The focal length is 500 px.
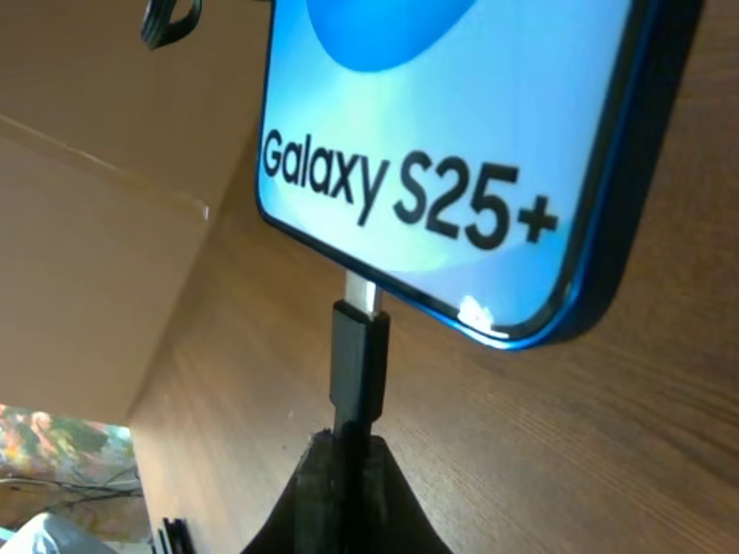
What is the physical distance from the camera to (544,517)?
246 millimetres

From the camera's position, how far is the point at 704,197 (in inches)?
9.47

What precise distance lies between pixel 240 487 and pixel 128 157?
1.688ft

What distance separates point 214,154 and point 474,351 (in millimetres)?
617

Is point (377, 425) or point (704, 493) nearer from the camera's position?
point (704, 493)

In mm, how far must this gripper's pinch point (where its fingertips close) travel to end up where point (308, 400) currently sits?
359

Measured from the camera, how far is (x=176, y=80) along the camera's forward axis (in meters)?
0.728

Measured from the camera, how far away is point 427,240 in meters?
0.062

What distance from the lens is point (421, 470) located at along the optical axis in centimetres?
31.6

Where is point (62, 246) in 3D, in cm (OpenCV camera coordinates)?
(-46.1, -4.5, 73.4)

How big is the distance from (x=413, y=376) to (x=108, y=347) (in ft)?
2.158

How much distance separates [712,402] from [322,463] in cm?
20.0

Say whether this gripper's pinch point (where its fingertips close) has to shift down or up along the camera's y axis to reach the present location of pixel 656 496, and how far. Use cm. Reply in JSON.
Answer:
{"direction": "down", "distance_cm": 5.9}

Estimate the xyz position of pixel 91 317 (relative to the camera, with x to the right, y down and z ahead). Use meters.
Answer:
(-0.446, 0.065, 0.787)

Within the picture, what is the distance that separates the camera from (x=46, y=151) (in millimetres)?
685

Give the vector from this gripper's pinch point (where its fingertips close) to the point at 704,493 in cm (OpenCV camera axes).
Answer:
(13.6, 5.2, 10.6)

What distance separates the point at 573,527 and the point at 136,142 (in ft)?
2.418

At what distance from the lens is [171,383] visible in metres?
0.735

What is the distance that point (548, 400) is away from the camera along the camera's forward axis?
0.871 ft

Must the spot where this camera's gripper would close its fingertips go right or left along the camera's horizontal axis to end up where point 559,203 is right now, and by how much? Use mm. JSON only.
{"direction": "right", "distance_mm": 21}

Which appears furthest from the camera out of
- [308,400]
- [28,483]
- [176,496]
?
[28,483]

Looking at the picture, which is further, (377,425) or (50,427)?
(50,427)

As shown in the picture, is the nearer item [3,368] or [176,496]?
[176,496]

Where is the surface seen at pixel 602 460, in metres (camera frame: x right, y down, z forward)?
(0.109, 0.086, 0.234)

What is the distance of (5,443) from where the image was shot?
2.202 metres

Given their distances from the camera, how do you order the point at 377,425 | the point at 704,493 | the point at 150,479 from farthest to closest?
the point at 150,479
the point at 377,425
the point at 704,493
